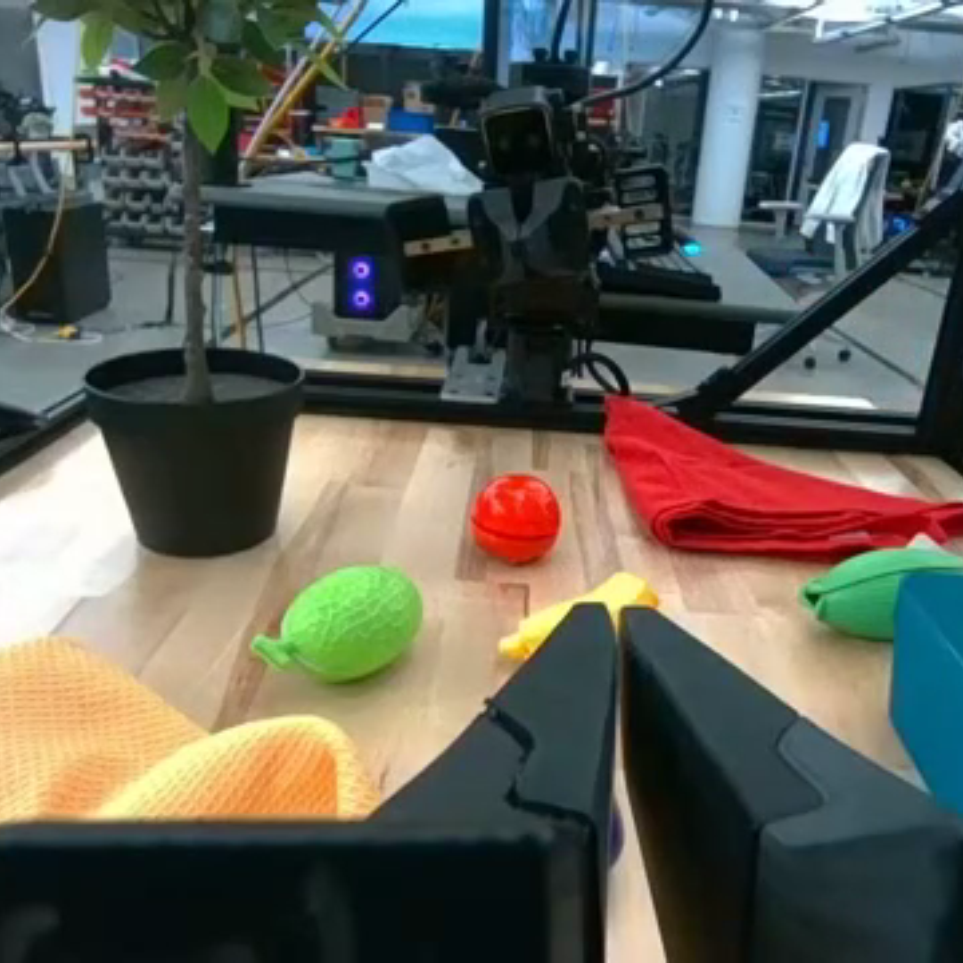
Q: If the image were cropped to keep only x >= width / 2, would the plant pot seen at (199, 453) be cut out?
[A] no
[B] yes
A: [B]
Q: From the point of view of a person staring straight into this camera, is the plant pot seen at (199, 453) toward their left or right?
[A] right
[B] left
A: [A]
